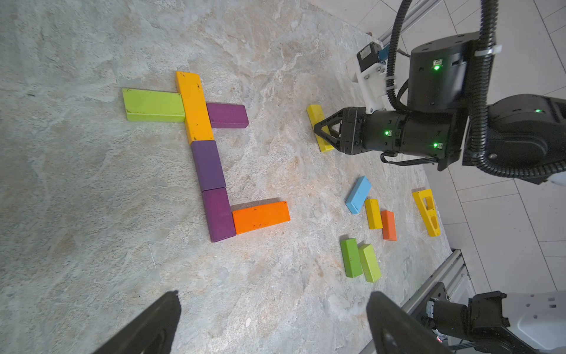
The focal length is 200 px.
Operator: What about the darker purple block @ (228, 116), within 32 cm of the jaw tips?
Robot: yes
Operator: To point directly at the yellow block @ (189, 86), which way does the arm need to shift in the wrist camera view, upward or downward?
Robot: up
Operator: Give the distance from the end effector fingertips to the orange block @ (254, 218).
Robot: about 17 cm
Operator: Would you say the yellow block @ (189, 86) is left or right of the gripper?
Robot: left
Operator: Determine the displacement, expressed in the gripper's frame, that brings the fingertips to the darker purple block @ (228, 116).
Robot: left by 6 cm, up by 4 cm, forward by 23 cm
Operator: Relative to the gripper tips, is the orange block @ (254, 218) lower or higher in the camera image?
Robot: higher
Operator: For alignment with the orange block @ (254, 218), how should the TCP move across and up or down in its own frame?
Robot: left by 3 cm, down by 7 cm
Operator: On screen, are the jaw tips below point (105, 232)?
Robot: yes
